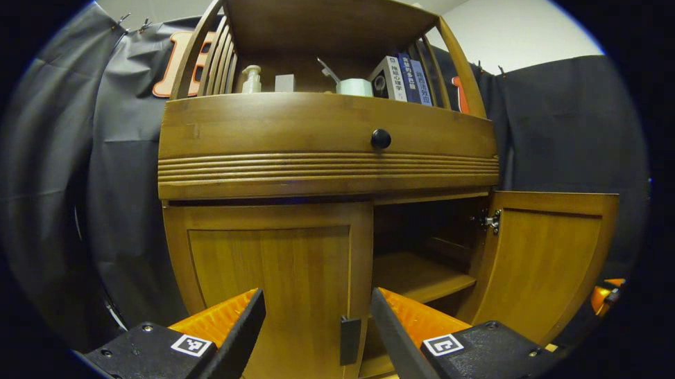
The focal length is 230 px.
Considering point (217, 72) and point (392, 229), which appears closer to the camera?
point (217, 72)

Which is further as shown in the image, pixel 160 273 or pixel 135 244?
pixel 160 273

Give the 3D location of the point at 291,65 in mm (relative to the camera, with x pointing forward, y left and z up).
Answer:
(624, 146, 474)

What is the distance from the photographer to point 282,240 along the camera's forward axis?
25.7 cm

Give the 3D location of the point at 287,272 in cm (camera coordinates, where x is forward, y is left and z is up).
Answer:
(26.0, 6.2, -12.1)

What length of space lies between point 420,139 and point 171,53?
86.0cm

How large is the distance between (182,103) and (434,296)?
0.532 meters

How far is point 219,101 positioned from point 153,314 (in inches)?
29.11

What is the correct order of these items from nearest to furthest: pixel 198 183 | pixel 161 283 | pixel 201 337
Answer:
pixel 201 337 < pixel 198 183 < pixel 161 283

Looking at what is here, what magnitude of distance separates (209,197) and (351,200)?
0.560 ft

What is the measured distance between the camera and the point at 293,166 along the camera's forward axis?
0.246 metres

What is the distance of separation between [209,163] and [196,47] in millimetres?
272

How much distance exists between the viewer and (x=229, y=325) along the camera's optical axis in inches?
3.34

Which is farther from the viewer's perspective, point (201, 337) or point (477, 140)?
point (477, 140)

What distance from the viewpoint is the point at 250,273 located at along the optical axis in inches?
9.66

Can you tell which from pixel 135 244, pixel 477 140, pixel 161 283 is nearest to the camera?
pixel 477 140

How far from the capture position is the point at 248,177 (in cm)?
23.2

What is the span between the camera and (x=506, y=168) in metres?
0.867

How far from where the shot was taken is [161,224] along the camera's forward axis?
473mm

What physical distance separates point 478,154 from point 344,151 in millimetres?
245

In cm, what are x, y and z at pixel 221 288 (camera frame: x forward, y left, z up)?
(23.5, 14.9, -14.9)

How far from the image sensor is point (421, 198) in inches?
11.90

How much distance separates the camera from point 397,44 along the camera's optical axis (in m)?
0.585
